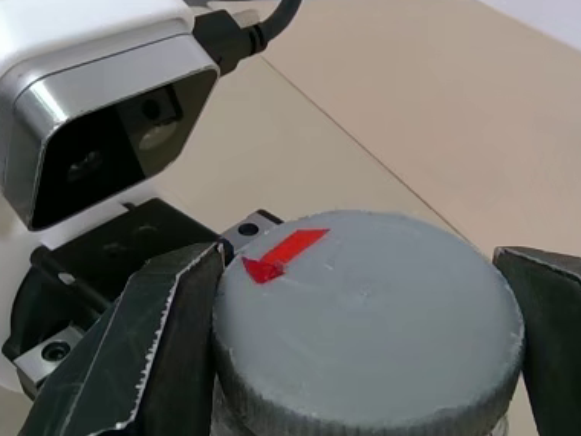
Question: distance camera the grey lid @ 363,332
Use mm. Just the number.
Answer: 88

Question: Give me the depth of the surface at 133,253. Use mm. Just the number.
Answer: 155

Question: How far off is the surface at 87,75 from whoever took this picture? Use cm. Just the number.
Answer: 11.1

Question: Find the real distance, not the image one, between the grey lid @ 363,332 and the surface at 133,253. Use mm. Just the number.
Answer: 84

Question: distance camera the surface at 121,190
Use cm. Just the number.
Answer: 15.1

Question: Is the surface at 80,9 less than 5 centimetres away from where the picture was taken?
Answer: no

